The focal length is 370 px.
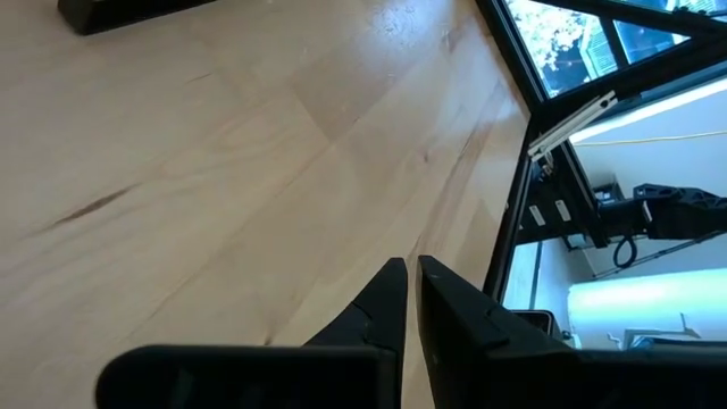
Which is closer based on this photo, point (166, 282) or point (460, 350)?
point (460, 350)

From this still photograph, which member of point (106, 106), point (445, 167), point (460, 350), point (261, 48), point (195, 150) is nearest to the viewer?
point (460, 350)

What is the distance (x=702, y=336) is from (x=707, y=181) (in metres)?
1.093

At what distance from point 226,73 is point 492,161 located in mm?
320

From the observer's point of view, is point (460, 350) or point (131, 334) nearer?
point (460, 350)

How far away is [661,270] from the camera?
3106 mm

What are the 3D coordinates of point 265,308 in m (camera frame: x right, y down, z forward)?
(-0.048, 0.047, 0.172)

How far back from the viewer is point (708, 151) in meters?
2.471

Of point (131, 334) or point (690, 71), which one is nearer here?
point (131, 334)

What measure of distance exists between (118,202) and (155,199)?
13mm

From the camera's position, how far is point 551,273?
9.692 ft

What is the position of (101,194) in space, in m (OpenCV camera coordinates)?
(-0.098, -0.005, 0.135)

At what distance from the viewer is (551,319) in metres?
0.277

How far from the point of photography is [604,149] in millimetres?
2862

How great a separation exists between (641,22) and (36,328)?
0.643 metres

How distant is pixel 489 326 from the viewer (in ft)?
0.209

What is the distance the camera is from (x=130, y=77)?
0.499 ft

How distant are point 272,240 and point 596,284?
3.337 metres

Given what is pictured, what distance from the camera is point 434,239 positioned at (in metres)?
0.293

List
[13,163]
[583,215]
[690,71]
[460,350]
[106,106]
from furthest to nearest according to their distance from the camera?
[583,215] > [690,71] > [106,106] > [13,163] > [460,350]

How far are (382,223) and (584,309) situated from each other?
309.3 centimetres

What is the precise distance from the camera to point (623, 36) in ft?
1.660

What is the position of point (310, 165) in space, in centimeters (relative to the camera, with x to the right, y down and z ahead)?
(-3.3, -2.5, 21.5)
